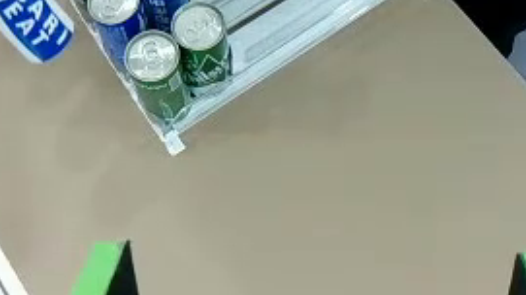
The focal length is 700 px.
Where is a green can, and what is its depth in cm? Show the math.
Location: (150, 59)
Edges: (132, 82), (180, 71)
Span in the image = sqrt((180 - 132)**2 + (82 - 71)**2) = 49 px
Real span ~ 4.6 cm
Distance = focal length * real span / span in the image = 700 * 4.6 / 49 = 65.7 cm
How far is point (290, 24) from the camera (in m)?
0.81
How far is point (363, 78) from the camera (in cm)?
79.0
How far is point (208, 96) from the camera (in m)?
0.76
